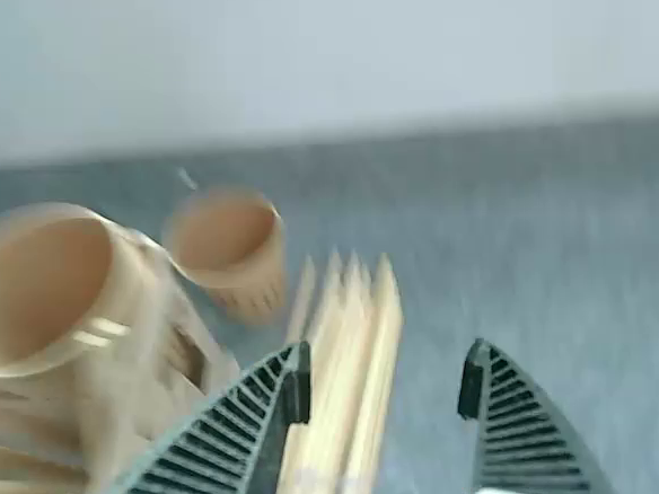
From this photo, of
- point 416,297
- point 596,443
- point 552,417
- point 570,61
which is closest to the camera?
point 552,417

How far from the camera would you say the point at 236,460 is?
0.09 metres

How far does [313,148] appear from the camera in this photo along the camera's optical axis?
0.47 meters

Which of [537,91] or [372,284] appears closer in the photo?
[372,284]

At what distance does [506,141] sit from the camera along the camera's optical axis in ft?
1.48

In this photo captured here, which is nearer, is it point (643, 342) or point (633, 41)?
point (643, 342)

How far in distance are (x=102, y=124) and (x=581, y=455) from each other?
0.54 meters

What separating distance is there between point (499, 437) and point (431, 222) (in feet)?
1.08

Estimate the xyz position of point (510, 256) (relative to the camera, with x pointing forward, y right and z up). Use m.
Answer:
(0.385, 0.139, -0.007)

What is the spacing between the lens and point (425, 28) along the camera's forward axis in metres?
0.44

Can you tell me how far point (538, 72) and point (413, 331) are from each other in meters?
0.29

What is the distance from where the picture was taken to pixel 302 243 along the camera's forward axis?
411 mm

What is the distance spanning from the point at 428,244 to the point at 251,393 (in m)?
0.31

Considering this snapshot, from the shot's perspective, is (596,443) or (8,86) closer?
(596,443)

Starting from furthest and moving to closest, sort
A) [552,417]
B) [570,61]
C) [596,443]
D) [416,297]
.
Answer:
1. [570,61]
2. [416,297]
3. [596,443]
4. [552,417]

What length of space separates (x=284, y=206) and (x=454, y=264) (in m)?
0.15

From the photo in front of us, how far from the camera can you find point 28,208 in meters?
0.46

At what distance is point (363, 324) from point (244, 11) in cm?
27.4

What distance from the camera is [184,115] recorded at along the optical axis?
0.51m

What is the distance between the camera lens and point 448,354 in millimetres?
347

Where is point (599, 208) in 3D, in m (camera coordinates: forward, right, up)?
(0.400, 0.216, 0.031)

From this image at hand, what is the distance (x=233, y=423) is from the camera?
0.10 metres

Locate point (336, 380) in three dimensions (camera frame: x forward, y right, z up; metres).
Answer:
(0.344, 0.005, -0.091)
